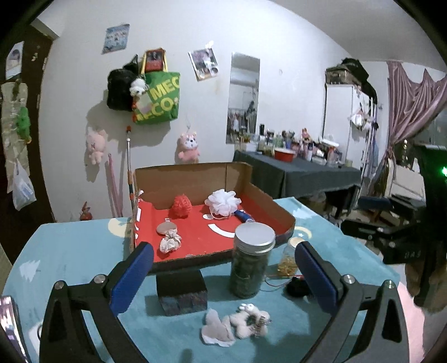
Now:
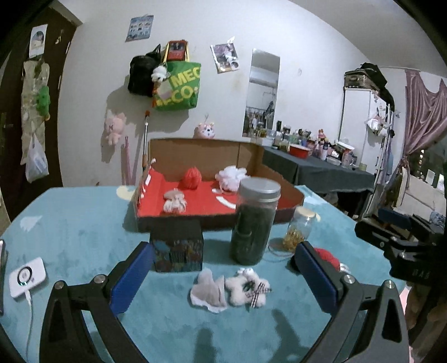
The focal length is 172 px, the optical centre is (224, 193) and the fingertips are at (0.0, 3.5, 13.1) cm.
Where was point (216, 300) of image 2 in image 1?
[224, 337]
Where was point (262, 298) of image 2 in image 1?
[264, 329]
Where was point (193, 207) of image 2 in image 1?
[188, 240]
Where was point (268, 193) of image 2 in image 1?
[263, 245]
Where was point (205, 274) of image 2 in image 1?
[212, 316]
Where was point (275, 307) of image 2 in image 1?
[275, 334]
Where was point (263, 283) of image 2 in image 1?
[264, 316]
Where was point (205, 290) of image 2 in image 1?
[214, 331]
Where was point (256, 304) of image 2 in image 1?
[259, 335]
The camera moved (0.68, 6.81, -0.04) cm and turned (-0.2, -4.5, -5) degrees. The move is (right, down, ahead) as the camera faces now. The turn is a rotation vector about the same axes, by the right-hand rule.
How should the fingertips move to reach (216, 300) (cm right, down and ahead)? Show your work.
Same point in image 1: (224, 337)
Lens distortion: too large to triangulate
Depth ≈ 17.1 cm
Right of the camera ≈ -0.9 cm
Down from the camera ≈ 12.3 cm
From the fingertips = (right, down, depth) − fingertips = (-0.9, 12.3, 17.1) − (0.0, 3.5, 13.1) = (-0.9, 8.8, 4.0) cm
Between the fingers? no
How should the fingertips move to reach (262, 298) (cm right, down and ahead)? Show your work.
Same point in image 1: (264, 329)
Lens distortion: too large to triangulate
Depth ≈ 17.8 cm
Right of the camera ≈ 4.7 cm
Down from the camera ≈ 12.8 cm
From the fingertips = (right, down, depth) − fingertips = (4.7, 12.8, 17.8) − (0.0, 3.5, 13.1) = (4.7, 9.3, 4.7) cm
Between the fingers? no
